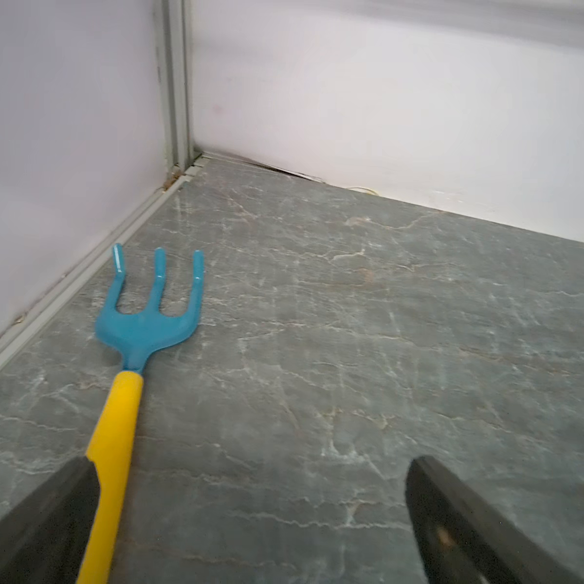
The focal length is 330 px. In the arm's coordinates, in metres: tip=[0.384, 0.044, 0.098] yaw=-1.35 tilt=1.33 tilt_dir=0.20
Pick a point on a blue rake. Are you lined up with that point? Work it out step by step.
Blue rake: pixel (148, 324)
Going straight down, the gripper lands at: (231, 556)
Offset right in the image: about -0.064 m
Offset up in the image: about 0.122 m
Image right, in the arm's axes = (cos(yaw), sin(yaw)) = (cos(-1.35), sin(-1.35)) = (0.219, -0.976)
Image up, in the arm's axes = (-sin(yaw), cos(yaw)) = (0.976, 0.219)
Move = offset right * image right + offset up * image up = -0.064 * (0.219, -0.976) + 0.122 * (0.976, 0.219) = (0.105, 0.089) m
Goal = tip + move = (0.384, 0.044) + (0.105, 0.089) = (0.489, 0.133) m
Distance to move = sqrt(0.105^2 + 0.089^2) = 0.138 m
Lined up (within 0.02 m)? 0.138 >= 0.02, so no
